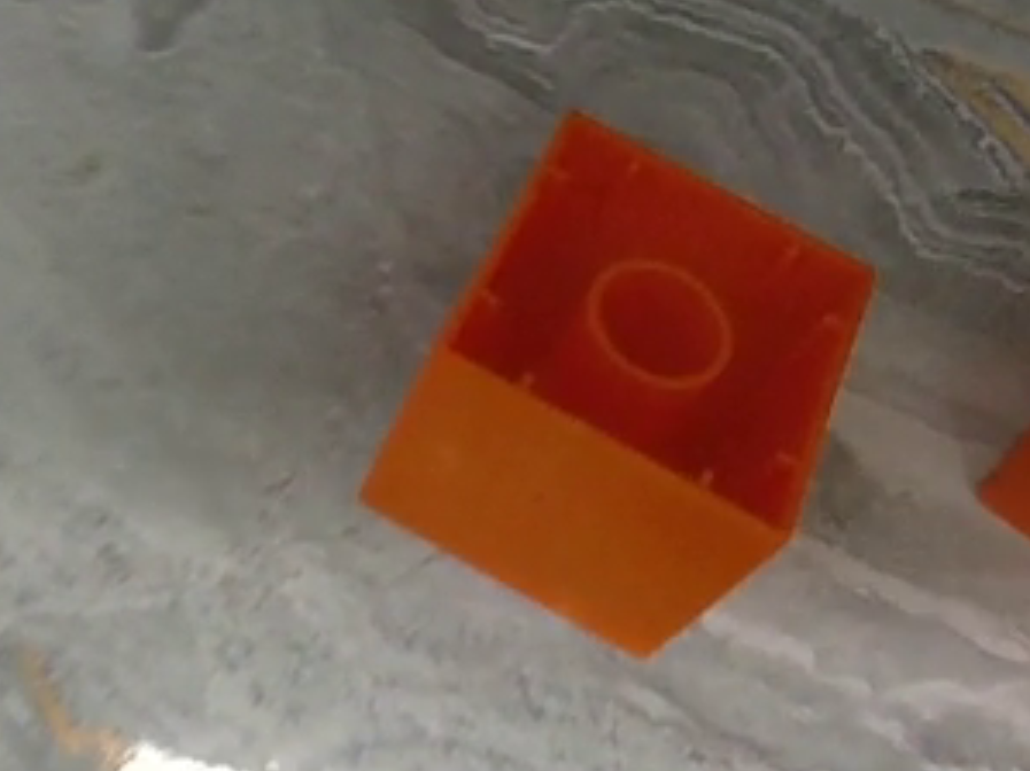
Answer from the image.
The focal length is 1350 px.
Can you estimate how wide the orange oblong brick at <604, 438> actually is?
About 3 centimetres across.
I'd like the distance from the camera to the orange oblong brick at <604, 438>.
It's 10 centimetres away.
